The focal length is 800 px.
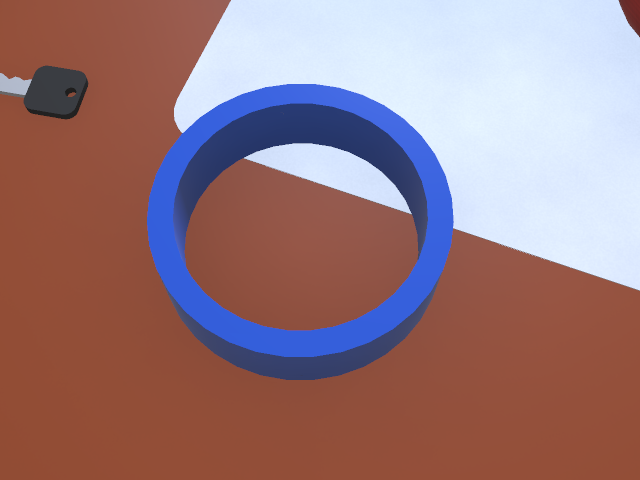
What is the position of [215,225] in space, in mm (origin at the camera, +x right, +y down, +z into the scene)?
(-34, -5, 264)

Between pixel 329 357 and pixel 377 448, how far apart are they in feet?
0.11

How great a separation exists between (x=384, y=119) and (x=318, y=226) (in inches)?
1.62

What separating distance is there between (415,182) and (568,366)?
73mm

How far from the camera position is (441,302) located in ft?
0.83

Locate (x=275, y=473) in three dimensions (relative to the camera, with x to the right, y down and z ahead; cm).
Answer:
(-1.3, 6.7, 23.1)

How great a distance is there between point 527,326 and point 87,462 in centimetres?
13.8

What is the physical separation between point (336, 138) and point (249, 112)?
0.03 meters

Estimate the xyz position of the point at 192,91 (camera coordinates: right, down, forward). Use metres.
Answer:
(-0.045, -0.053, 0.286)

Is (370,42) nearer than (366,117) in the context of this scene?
No

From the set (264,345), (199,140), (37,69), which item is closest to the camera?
(264,345)

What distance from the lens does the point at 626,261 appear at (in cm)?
25.9

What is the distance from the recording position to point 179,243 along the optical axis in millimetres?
247

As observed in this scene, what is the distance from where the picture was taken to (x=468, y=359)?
0.25 meters

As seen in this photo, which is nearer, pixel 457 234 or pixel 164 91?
pixel 457 234

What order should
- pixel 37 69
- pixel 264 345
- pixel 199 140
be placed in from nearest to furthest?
pixel 264 345, pixel 199 140, pixel 37 69

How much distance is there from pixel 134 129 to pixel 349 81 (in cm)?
7.8

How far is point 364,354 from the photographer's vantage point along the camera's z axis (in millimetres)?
232

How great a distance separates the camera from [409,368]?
244 mm

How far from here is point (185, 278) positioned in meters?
0.23

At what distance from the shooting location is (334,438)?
9.26 inches

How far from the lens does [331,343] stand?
0.22 m

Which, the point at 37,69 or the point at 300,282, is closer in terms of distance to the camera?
the point at 300,282
